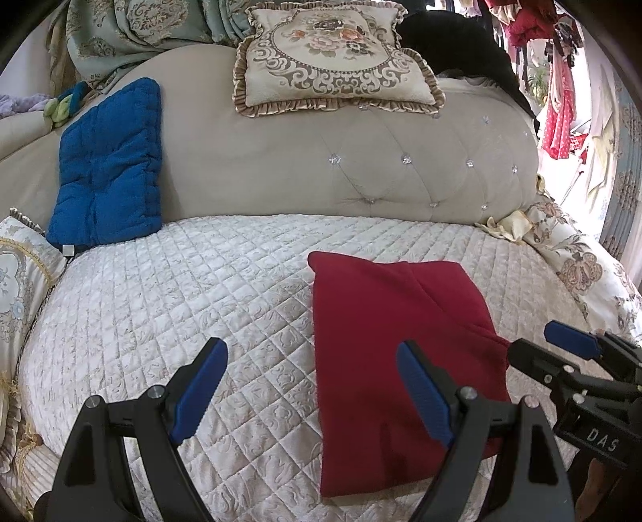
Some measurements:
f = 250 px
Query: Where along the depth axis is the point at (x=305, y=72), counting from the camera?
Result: 0.385 meters
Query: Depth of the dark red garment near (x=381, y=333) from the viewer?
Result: 0.216 meters
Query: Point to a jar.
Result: no jar visible
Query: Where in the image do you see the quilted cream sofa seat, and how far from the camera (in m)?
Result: (x=201, y=289), 0.357 meters
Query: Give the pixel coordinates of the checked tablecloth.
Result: not found
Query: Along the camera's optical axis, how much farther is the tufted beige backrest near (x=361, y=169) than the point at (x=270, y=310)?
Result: 0.169 meters
